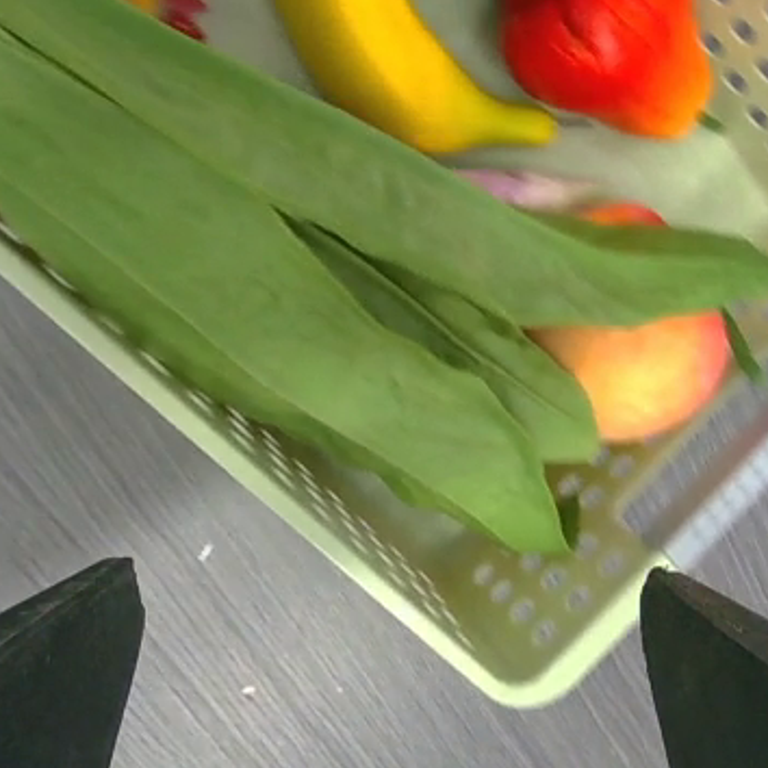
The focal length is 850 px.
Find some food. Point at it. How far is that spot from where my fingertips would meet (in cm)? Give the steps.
Where the fingertips would meet: pixel (389, 582), depth ≈ 14.9 cm
Food: pixel (602, 37), depth ≈ 23.9 cm
Forward = object depth - fingertip depth = 23.9 - 14.9 = 9.0 cm
Right of the fingertips ≈ 5.9 cm
Down from the fingertips ≈ -14.4 cm
Total distance = √(forward² + right² + down²) = √(9.0² + 5.9² + (-14.4)²) = 18.0 cm
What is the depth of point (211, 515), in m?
0.295
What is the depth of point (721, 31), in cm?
26.5
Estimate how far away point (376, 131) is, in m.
0.191
